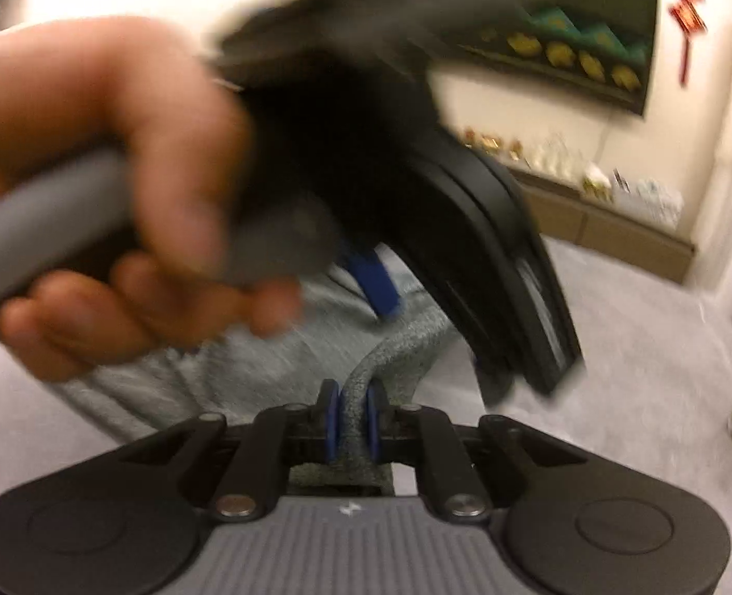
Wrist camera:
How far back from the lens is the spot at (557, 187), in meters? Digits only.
1.442

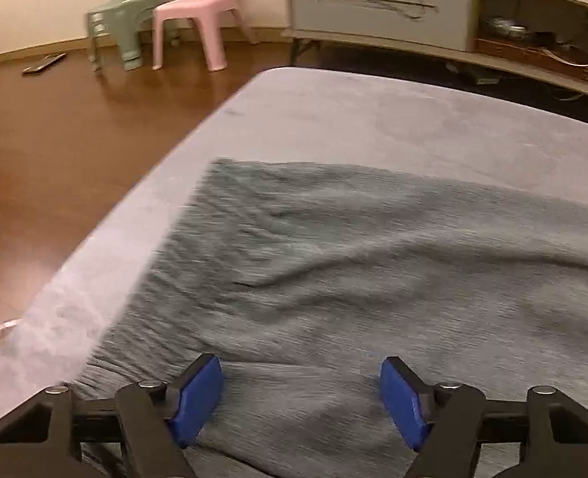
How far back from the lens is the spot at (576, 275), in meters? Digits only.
0.176

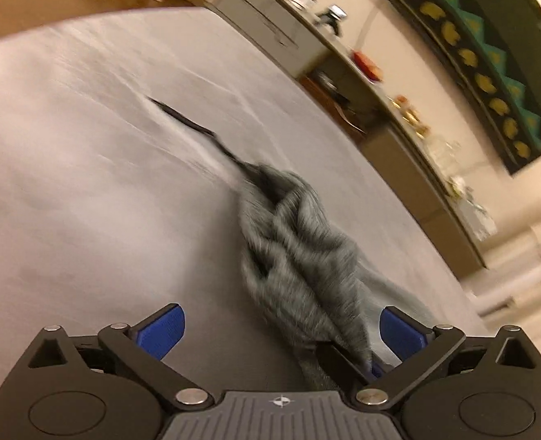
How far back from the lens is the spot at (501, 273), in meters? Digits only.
1.701

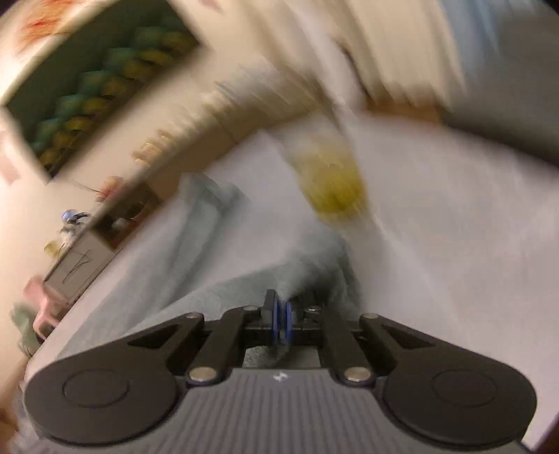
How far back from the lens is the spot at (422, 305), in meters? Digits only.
0.164

